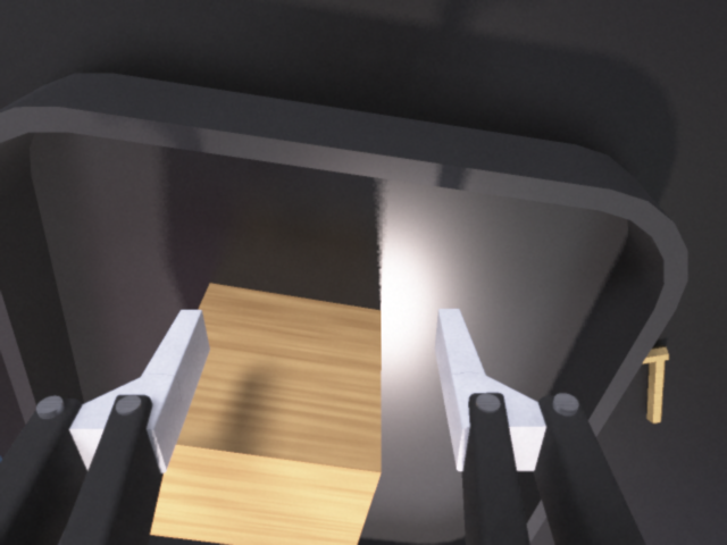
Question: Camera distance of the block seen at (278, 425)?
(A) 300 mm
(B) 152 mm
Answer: (B) 152 mm

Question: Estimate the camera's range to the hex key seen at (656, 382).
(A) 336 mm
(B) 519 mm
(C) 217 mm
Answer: (C) 217 mm

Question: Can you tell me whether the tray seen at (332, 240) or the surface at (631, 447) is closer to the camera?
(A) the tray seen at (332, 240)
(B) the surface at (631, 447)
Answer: (A) the tray seen at (332, 240)

